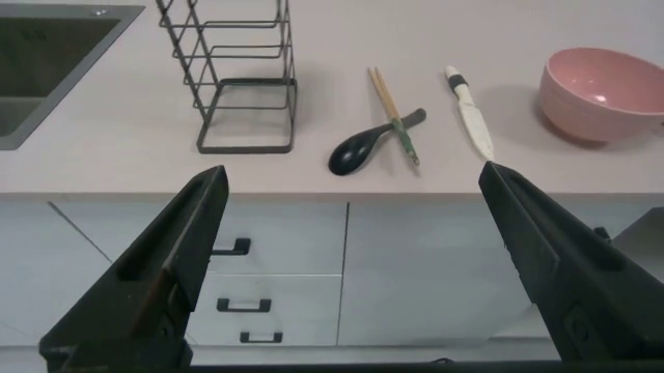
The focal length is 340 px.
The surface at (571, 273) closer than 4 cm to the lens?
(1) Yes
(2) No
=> (2) No
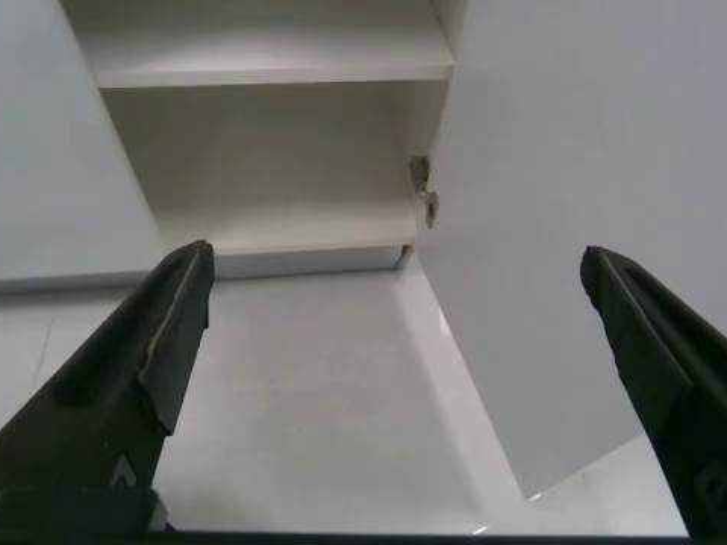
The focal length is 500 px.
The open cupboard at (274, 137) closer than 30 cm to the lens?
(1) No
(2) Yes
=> (1) No
